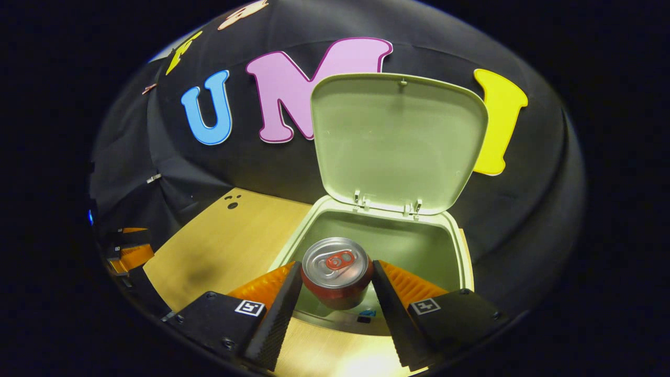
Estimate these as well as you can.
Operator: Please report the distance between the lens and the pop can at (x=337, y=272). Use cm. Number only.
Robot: 11.3
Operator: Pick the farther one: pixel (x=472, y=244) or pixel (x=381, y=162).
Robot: pixel (x=472, y=244)
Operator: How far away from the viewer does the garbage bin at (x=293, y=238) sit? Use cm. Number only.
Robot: 18.0
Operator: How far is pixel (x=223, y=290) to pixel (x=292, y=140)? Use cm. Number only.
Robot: 52.3
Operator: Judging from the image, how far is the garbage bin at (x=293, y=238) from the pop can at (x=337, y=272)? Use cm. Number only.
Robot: 8.4
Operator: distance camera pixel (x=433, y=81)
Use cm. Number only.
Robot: 9.6
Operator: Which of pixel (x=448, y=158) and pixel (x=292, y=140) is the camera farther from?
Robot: pixel (x=292, y=140)
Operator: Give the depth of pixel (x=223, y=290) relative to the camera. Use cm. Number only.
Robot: 32.3
